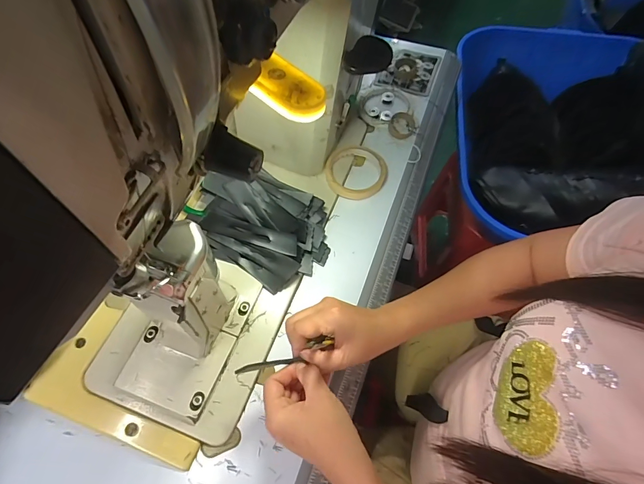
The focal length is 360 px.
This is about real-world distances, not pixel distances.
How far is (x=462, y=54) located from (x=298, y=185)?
1.925 ft

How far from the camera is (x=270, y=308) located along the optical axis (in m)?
0.462

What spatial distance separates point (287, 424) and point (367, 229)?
28.8 cm

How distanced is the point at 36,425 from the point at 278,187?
390 mm

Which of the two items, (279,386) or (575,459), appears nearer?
(575,459)

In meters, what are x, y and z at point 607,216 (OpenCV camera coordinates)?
(0.271, -0.024, 0.343)

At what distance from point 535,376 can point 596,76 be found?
0.908 meters

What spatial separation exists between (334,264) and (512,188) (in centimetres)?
38.6

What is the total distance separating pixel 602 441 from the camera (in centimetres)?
21.3

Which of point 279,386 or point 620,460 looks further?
point 279,386

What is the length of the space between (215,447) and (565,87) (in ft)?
3.433

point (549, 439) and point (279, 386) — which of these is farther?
point (279, 386)

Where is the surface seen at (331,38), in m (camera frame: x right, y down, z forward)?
(0.009, -0.199, 0.355)

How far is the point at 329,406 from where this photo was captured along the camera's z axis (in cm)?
32.0

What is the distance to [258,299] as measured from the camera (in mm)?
463

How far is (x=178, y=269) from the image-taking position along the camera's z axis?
284mm

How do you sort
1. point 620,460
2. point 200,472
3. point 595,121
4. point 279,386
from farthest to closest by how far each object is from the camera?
point 595,121
point 200,472
point 279,386
point 620,460

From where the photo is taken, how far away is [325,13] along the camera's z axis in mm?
326

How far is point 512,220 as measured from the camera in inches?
25.22

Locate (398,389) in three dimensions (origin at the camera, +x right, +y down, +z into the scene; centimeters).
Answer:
(12.7, 24.5, 60.3)

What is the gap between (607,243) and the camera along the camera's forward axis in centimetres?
30.7

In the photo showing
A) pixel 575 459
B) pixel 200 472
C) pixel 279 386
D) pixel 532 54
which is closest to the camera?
pixel 575 459

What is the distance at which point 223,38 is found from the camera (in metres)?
0.135
